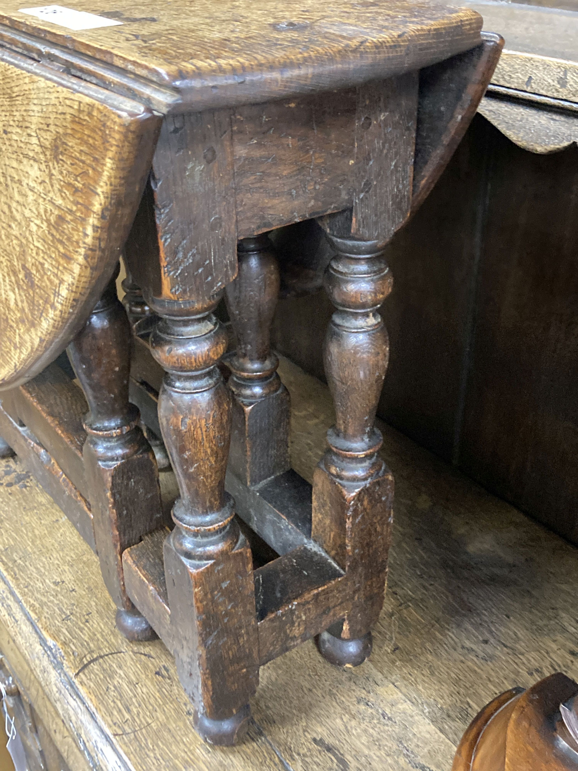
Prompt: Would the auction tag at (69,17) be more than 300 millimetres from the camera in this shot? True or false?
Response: True

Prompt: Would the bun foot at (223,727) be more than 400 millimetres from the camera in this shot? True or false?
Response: True

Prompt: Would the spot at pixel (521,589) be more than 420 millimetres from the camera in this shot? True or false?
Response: True

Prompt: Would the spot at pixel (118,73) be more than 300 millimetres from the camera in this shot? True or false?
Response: True

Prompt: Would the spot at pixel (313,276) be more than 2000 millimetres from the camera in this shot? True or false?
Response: False

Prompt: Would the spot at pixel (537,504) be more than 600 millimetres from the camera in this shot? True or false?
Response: True

